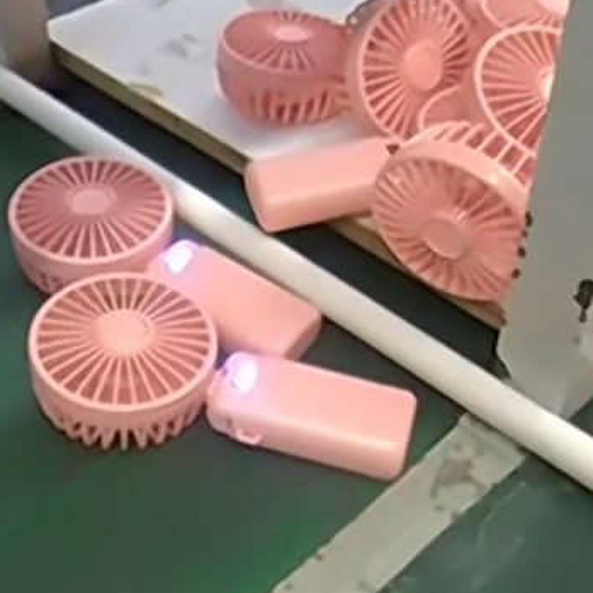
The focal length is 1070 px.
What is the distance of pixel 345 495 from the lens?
54.7 cm

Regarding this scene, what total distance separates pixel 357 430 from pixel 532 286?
0.337 feet

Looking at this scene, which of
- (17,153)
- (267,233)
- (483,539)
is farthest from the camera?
(17,153)

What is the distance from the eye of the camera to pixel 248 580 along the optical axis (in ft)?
1.80

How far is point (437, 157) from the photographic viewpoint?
49.5 cm

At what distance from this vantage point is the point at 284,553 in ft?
1.80

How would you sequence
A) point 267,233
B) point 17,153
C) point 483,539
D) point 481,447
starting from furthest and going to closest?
1. point 17,153
2. point 267,233
3. point 481,447
4. point 483,539

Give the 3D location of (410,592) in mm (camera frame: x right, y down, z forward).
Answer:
(46, 121, 442)

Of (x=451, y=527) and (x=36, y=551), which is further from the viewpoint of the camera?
(x=36, y=551)

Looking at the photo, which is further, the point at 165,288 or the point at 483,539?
the point at 165,288

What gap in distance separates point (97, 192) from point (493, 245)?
0.713 feet

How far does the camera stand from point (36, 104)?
26.16 inches

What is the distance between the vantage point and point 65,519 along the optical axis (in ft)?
1.77

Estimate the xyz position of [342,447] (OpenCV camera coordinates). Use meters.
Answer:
(0.021, 0.069, 0.494)

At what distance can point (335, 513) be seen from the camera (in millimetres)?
547

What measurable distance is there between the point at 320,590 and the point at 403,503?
0.06m

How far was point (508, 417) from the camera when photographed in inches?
19.71

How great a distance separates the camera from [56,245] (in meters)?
0.56

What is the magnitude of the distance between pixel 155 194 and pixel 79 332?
0.12 meters

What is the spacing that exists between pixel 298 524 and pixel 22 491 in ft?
0.46

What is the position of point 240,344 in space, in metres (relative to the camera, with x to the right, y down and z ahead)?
(-0.028, 0.024, 0.535)

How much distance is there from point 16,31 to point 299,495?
0.36 meters

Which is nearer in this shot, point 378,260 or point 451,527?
point 451,527
